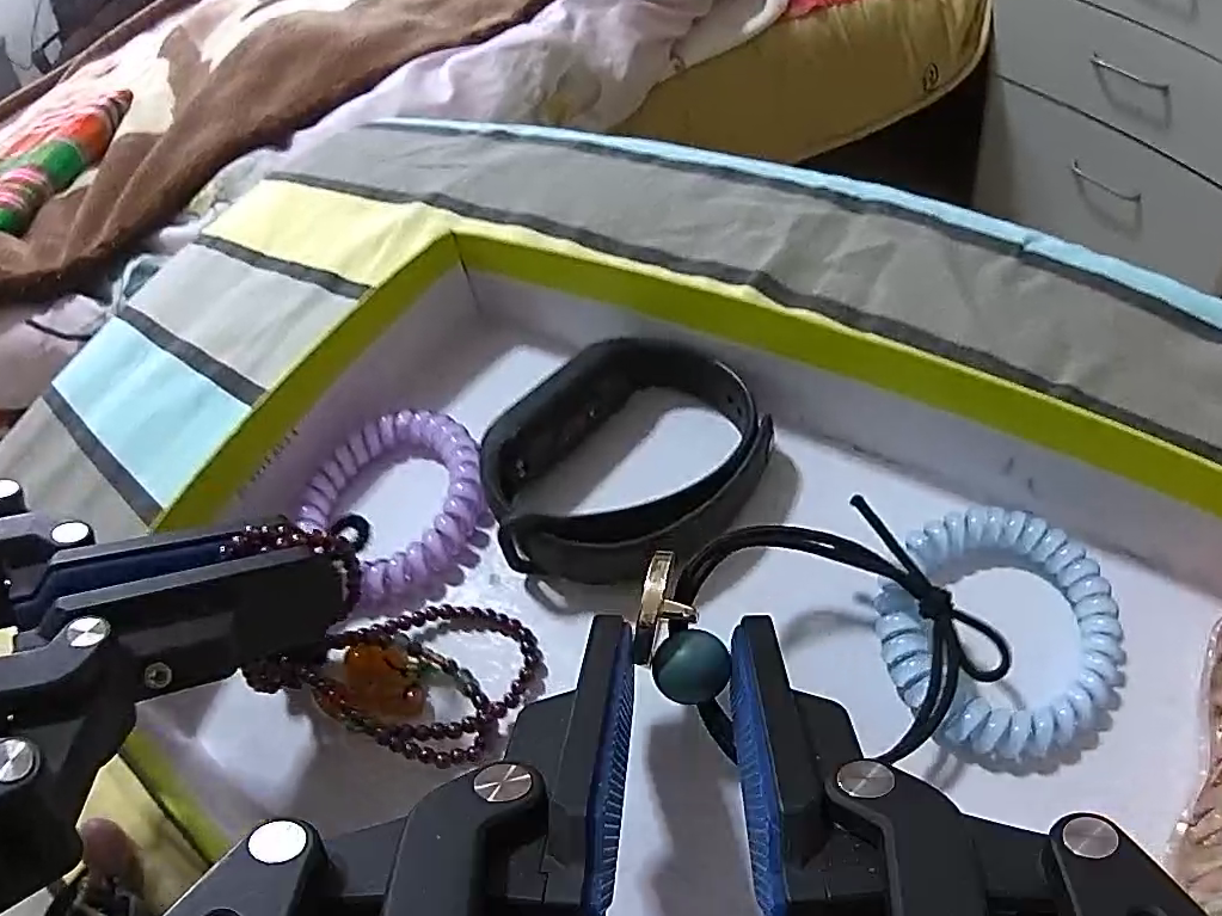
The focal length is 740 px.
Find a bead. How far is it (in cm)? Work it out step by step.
Location: (689, 665)
Edge pixels: (664, 640), (719, 695)
Span in the image = sqrt((719 - 664)**2 + (695 - 640)**2) = 78 px
True span ~ 1.3 cm
Depth = focal length * true span / span in the image = 740 * 1.3 / 78 = 12.3 cm
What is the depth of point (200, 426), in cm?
20.6
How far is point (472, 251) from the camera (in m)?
0.193
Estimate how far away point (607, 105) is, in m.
0.543
